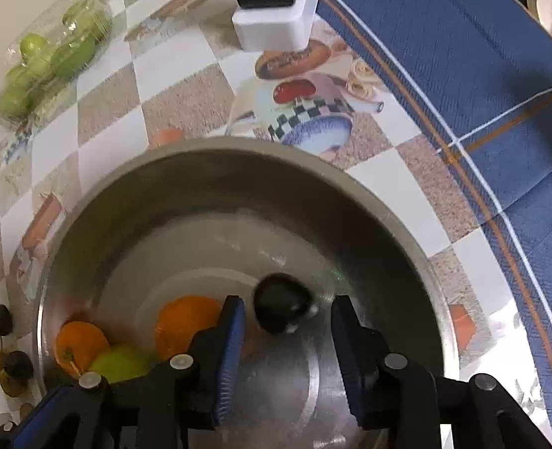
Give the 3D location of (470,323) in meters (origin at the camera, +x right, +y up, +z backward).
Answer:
(0.098, -0.050, -0.126)

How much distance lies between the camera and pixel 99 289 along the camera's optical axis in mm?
171

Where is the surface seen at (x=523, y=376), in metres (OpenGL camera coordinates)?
(0.136, -0.084, -0.111)

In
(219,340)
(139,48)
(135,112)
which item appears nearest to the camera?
(219,340)

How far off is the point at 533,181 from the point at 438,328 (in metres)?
0.118

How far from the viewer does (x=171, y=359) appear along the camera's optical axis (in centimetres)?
7.7

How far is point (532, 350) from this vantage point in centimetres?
11.3

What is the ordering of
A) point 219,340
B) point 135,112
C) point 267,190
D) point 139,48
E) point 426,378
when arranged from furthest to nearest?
1. point 139,48
2. point 135,112
3. point 267,190
4. point 219,340
5. point 426,378

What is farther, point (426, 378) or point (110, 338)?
point (110, 338)

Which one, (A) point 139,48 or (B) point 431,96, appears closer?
(B) point 431,96

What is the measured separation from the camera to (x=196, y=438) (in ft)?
0.460

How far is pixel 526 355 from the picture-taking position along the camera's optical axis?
4.46 inches

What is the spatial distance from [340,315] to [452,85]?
0.164 m

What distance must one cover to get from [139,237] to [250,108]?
10.4 cm

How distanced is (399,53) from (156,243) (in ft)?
0.653

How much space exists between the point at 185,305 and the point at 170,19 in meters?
0.254

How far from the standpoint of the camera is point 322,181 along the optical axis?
12.9cm

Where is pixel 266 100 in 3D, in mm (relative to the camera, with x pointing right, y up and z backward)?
(-6, 77, -180)

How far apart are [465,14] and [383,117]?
5.72 inches

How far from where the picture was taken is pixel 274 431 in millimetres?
134

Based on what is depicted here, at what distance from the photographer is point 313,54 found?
0.604 ft

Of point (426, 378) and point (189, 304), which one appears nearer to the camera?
point (426, 378)

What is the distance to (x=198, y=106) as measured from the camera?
190 millimetres
